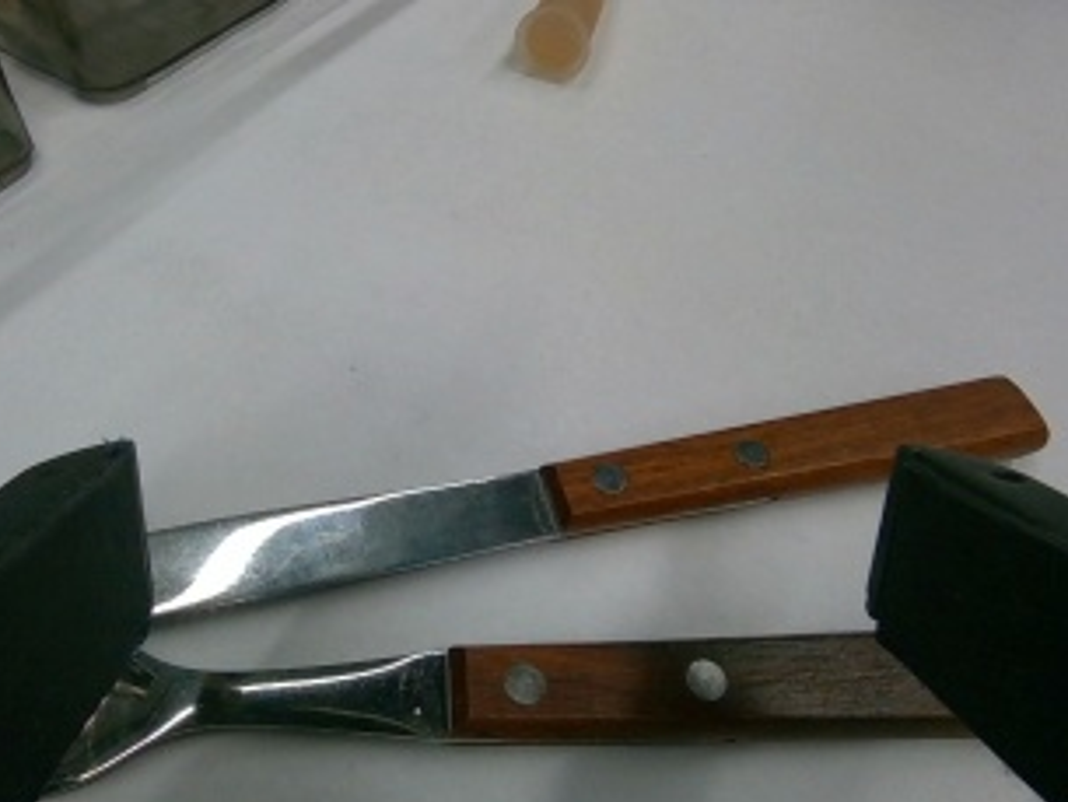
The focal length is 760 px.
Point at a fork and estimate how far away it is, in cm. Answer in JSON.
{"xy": [768, 688], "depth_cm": 11.0}
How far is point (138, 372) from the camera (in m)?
0.147
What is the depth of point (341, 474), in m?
0.137
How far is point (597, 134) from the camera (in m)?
0.203
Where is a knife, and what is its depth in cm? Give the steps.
Pixel: (267, 555)
Endpoints: (588, 457), (602, 529)
Size in the image = √((602 - 588)² + (529 - 457)²) = 73 px
Real size ≈ 1.3 cm
Depth = focal length · real size / size in the image = 760 · 1.3 / 73 = 13.5 cm
